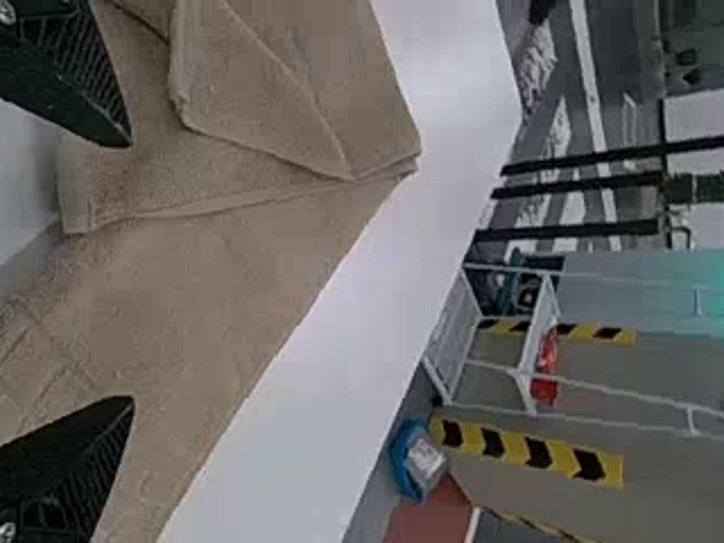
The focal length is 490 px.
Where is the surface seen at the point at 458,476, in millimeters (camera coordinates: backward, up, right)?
(-2556, -1051, 487)

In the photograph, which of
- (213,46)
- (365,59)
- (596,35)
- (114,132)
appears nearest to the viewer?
(114,132)

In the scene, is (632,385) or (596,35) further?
(596,35)

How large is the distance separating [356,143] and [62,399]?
11.97 inches

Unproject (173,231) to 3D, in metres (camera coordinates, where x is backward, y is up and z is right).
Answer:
(-0.296, 0.024, -0.117)

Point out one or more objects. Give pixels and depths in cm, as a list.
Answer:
- towel (182, 295): 30.4 cm

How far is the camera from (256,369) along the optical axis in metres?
0.36

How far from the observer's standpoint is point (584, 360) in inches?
90.45

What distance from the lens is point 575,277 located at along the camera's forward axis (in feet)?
7.62

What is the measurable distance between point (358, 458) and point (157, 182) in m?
0.33

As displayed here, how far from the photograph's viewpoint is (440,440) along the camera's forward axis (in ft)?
7.61

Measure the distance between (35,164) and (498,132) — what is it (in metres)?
0.68

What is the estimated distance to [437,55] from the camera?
2.003ft

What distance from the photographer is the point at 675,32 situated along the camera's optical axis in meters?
6.96

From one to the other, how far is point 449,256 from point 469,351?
203.4 cm

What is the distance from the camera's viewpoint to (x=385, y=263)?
1.686 feet

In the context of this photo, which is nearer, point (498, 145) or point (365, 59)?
point (365, 59)

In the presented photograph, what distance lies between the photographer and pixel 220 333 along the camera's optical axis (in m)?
0.33
